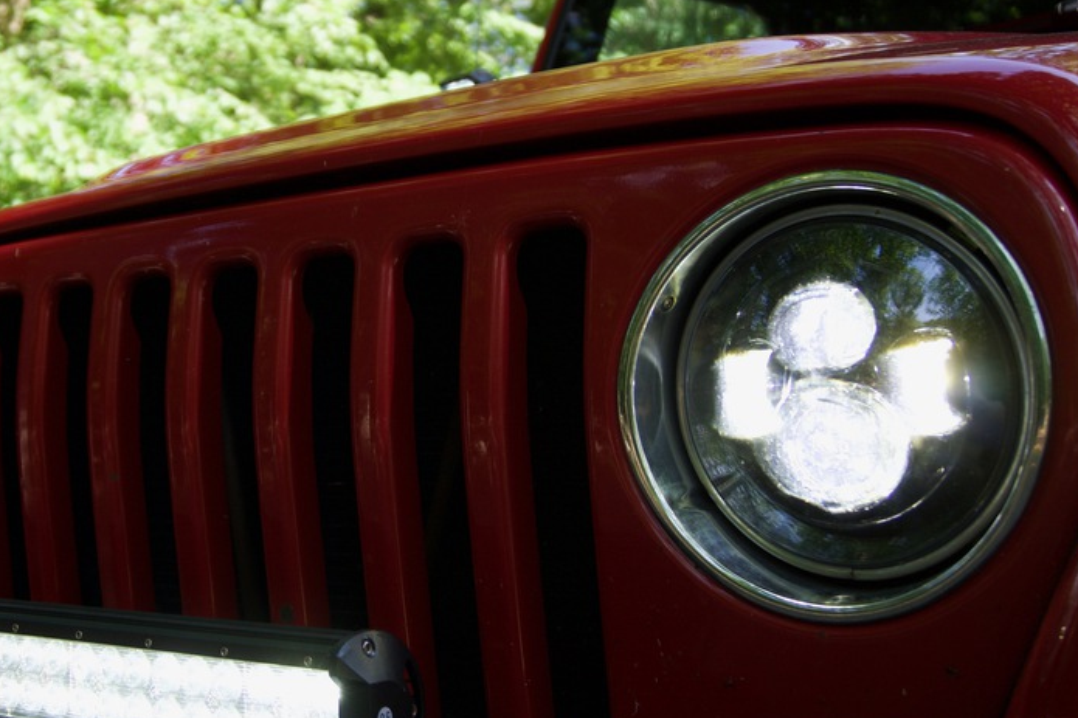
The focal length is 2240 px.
Any idea how wide the round headlight located at (839, 393) is? Reply in plain English.

Just about 19.6 cm.

The chrome headlight bezel located at (780, 526) — how wide is it in reality? Reply in plain English.

Looks like 20.9 cm.

The chrome headlight bezel located at (780, 526) is how far from the camera? Reply in plain English.

Approximately 106.2 cm.

Between the chrome headlight bezel located at (780, 526) and the round headlight located at (839, 393), how far is it? Reply in plain English.

approx 7.0 cm

